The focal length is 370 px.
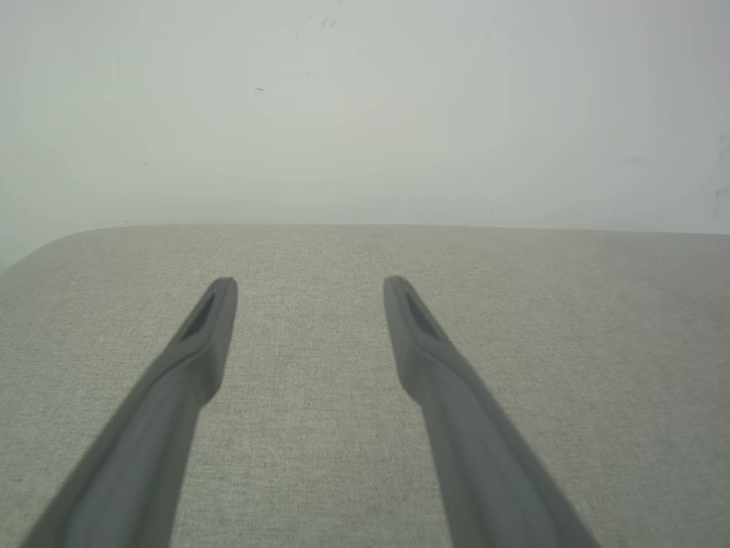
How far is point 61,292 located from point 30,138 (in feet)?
1.464

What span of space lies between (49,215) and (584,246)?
0.890m

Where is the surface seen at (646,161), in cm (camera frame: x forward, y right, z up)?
(68.5, 49.7, 19.9)

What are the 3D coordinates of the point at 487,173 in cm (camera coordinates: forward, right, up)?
(66.9, 21.4, 17.8)

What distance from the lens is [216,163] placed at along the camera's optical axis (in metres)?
0.617

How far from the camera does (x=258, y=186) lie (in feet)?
2.105

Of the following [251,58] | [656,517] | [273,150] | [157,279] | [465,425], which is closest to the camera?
[465,425]

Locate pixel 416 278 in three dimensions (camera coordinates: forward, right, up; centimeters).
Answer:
(38.3, 5.1, -0.4)

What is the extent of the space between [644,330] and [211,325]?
0.370m

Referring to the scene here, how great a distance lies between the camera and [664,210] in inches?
29.03

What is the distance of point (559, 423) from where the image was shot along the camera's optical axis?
0.251 meters

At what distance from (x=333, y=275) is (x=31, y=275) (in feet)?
1.096

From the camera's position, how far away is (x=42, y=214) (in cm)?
63.5

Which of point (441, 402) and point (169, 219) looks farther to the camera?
point (169, 219)

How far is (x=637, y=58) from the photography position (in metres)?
0.596

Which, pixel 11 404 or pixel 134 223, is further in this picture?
pixel 134 223

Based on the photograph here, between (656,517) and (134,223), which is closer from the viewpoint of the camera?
(656,517)

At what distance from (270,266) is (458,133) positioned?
41.9cm

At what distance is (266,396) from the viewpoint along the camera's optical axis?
9.69 inches

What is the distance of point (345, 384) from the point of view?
261 mm

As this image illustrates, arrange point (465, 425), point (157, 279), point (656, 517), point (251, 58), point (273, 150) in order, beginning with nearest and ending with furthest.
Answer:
point (465, 425), point (656, 517), point (157, 279), point (251, 58), point (273, 150)

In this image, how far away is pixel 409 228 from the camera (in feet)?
1.661

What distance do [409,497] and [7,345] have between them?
0.326 m
